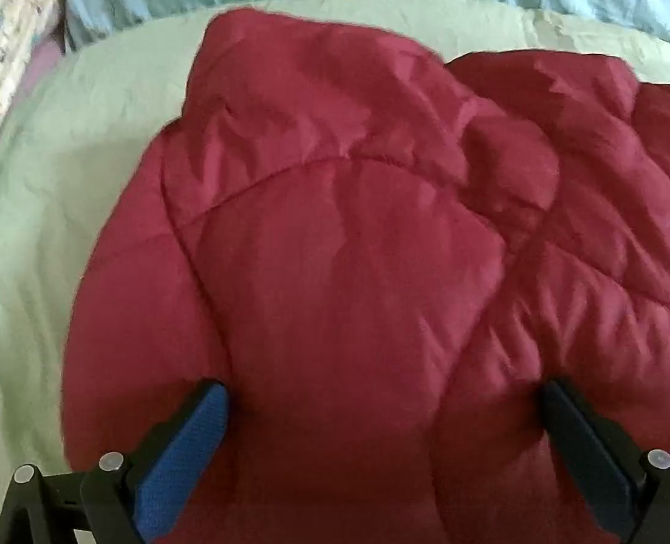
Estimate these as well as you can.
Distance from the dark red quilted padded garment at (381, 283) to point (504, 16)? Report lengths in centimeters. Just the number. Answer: 51.7
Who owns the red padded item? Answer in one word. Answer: Unknown
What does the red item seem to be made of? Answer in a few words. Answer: Quilted, padded fabric
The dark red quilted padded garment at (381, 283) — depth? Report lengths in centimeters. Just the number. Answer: 13.3
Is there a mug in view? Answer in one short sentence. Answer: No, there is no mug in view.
